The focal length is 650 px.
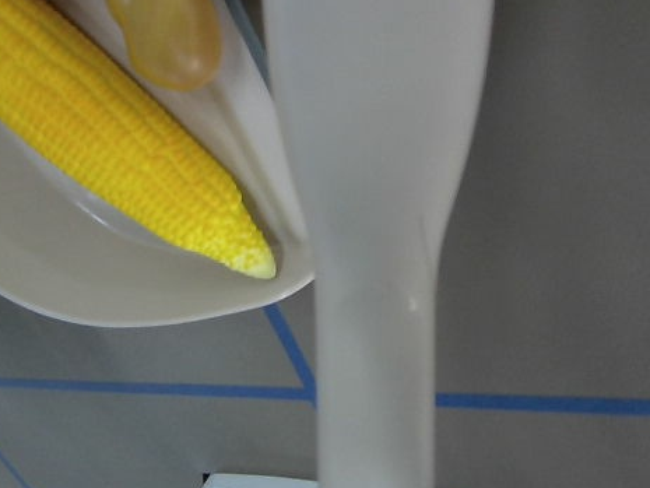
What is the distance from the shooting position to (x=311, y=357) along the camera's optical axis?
35.7 centimetres

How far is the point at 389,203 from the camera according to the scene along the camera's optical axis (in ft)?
0.432

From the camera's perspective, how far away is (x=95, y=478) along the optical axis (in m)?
0.569

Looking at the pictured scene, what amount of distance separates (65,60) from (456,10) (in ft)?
0.579

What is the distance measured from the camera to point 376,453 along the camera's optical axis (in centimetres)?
12.6

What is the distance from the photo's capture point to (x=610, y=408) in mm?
296

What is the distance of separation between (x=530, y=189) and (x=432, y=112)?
0.125 m

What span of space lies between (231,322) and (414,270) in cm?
24.7

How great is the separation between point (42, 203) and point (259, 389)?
0.164 metres

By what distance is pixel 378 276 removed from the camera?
0.130 metres

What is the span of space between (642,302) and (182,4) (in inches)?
8.07

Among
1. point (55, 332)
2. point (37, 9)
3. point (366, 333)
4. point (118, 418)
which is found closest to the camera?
point (366, 333)

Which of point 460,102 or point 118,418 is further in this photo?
point 118,418

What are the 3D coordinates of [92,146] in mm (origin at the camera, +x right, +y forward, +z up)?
(-93, 257, 39)

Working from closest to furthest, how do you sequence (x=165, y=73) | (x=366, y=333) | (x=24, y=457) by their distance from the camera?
(x=366, y=333) < (x=165, y=73) < (x=24, y=457)

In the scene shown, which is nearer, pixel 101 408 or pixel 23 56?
pixel 23 56

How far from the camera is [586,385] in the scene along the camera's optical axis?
0.293 metres

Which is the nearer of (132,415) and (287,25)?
(287,25)

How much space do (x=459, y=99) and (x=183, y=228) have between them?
0.539 ft

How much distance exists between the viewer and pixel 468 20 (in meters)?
0.135

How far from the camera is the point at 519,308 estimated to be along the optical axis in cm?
28.1

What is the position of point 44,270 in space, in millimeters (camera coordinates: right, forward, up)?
(-141, 324, -13)

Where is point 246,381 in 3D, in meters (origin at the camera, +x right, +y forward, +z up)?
(-0.047, 0.394, -0.082)
